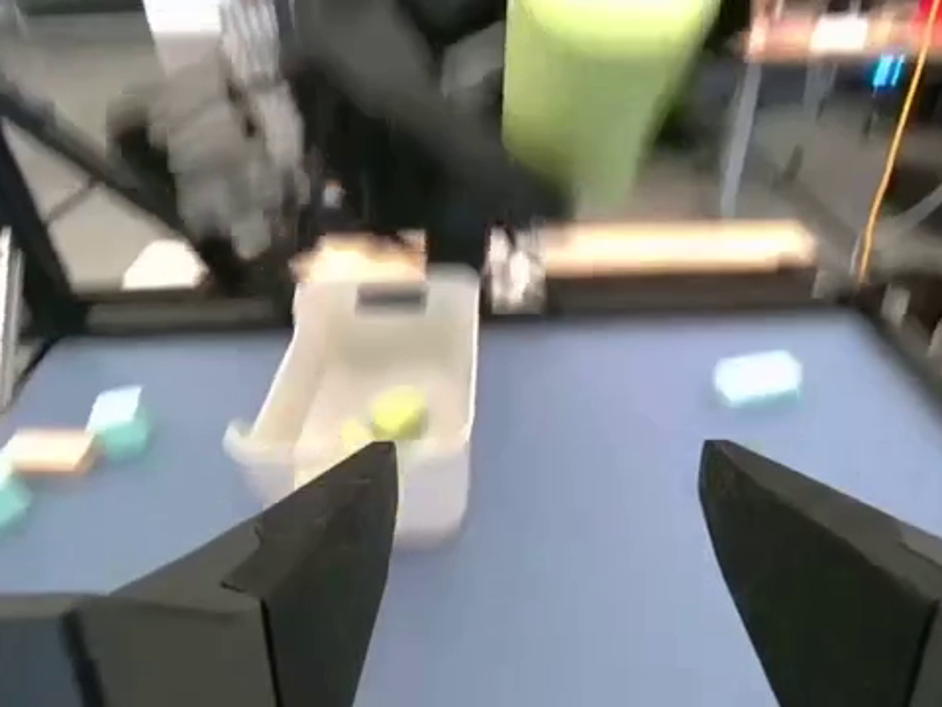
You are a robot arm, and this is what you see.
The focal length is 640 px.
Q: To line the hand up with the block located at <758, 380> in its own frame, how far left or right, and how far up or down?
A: 7.6 inches to the right; 5.0 inches down.
